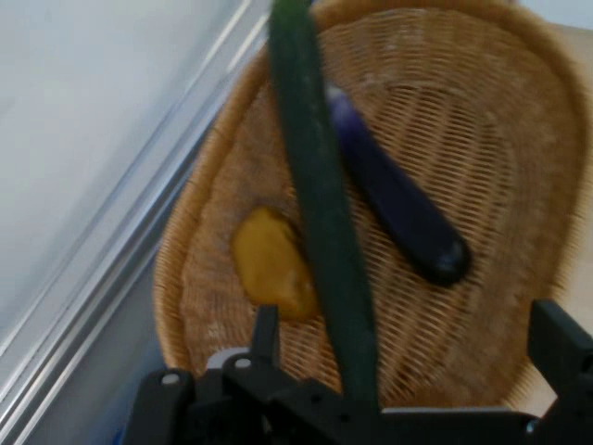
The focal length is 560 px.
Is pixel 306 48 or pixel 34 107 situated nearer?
pixel 306 48

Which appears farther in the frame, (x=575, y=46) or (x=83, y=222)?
(x=83, y=222)

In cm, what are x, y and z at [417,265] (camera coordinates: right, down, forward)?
(8.6, 3.1, 40.3)

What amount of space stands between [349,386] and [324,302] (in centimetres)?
5.4

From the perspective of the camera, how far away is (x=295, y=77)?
0.38 meters

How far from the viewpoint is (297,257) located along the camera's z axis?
15.89 inches

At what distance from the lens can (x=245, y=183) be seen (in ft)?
1.51

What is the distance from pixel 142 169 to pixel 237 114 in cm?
15.1

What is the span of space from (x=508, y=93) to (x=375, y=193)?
0.437 feet

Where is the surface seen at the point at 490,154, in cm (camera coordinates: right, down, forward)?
(15.2, -5.3, 44.3)

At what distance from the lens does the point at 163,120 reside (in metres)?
0.57

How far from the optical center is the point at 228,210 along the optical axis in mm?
450

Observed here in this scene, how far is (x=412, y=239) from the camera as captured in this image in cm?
40.4

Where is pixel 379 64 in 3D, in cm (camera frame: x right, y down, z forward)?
(7.2, -13.7, 49.0)

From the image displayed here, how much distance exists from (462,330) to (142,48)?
41.3cm

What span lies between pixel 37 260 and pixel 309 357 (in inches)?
11.17

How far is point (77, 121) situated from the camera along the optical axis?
53.3cm

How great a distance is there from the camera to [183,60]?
58.2 cm

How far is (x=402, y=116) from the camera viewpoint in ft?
1.56

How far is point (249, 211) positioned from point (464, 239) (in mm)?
169

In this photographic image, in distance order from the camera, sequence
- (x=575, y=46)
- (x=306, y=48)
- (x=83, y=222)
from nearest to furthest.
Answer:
1. (x=306, y=48)
2. (x=575, y=46)
3. (x=83, y=222)

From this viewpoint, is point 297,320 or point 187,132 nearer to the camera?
point 297,320

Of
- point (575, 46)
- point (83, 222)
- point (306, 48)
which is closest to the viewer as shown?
point (306, 48)
